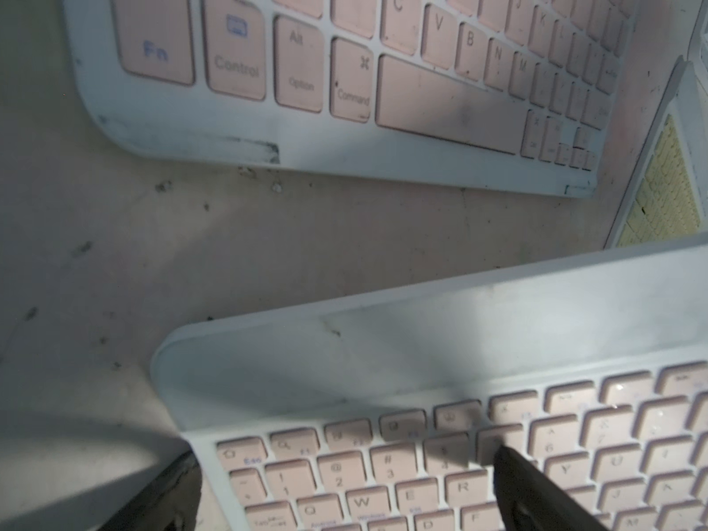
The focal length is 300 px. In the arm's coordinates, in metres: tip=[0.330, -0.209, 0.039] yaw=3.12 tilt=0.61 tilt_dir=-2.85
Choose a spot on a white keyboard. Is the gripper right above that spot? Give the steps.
White keyboard: pixel (462, 93)
Spot straight below the gripper: (348, 451)
Gap right in the picture ~ 0.061 m
Gap up in the picture ~ 0.106 m
Picture right, in the arm's axes = (cos(yaw), sin(yaw)) = (cos(3.12), sin(3.12)) = (-1.000, 0.022)
Picture up, in the arm's axes = (-sin(yaw), cos(yaw)) = (-0.022, -1.000)
Move = gap right * picture right + gap up * picture up = 0.061 * (-1.000, 0.022) + 0.106 * (-0.022, -1.000) = (-0.063, -0.105) m
New position = tip + move = (0.330, -0.209) + (-0.063, -0.105) = (0.267, -0.314) m
Distance to move = sqrt((-0.063)**2 + (-0.105)**2) = 0.122 m
Lined up (within 0.02 m)? 0.122 >= 0.02, so no
